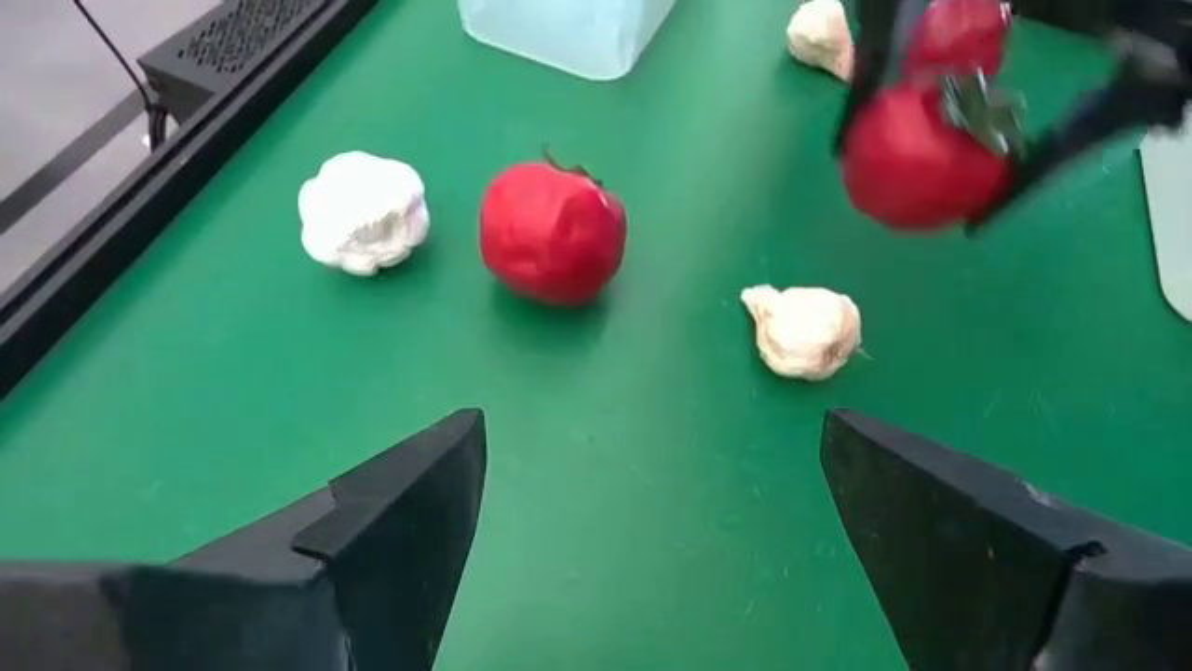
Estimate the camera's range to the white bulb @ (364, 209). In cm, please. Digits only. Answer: 28
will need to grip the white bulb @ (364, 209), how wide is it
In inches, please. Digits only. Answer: 2
